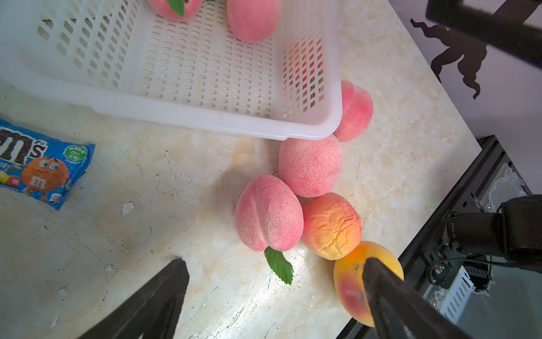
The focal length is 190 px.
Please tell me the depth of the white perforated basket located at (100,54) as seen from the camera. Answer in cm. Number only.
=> 18.7
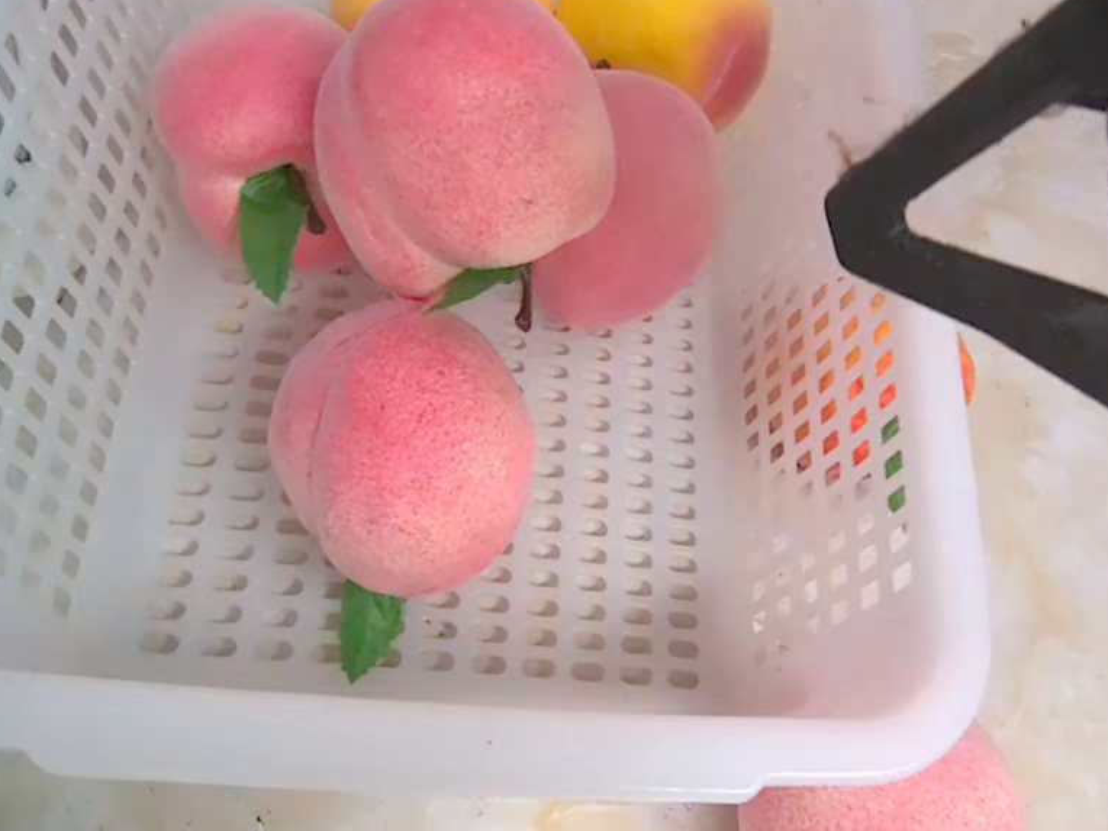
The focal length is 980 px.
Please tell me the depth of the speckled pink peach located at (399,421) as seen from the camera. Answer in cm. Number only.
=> 24.5
